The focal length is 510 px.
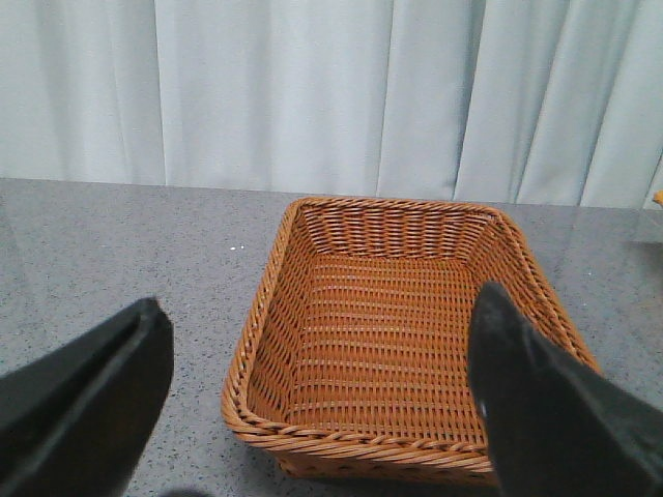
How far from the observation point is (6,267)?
54.6 cm

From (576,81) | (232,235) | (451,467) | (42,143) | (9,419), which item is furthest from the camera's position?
(42,143)

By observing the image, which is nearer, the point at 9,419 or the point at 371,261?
the point at 9,419

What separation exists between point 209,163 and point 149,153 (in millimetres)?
85

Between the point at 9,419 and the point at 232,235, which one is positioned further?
the point at 232,235

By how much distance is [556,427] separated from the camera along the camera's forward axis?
0.08 metres

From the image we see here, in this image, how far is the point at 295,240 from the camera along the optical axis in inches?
20.75

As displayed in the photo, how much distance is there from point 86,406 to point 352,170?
0.68m

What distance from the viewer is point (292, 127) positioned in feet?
2.36

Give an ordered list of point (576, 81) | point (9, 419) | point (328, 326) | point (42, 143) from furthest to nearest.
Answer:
point (42, 143) → point (576, 81) → point (328, 326) → point (9, 419)

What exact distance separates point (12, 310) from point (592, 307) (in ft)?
1.86

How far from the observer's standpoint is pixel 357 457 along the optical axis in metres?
0.27

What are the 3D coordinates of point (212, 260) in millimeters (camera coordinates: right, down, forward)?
(-135, 40, 576)

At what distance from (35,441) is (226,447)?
1.032 feet

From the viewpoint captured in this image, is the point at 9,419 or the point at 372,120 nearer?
the point at 9,419

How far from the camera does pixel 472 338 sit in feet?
0.36

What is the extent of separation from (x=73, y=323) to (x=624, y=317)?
1.731 feet

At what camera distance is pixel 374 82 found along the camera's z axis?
67.7 centimetres

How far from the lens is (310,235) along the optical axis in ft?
1.85

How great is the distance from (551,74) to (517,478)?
0.68m

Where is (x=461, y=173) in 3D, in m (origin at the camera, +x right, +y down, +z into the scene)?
(0.186, -0.075, 0.733)

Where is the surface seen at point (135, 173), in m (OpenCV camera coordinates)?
(-0.290, -0.077, 0.751)

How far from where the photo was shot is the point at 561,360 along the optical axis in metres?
0.08
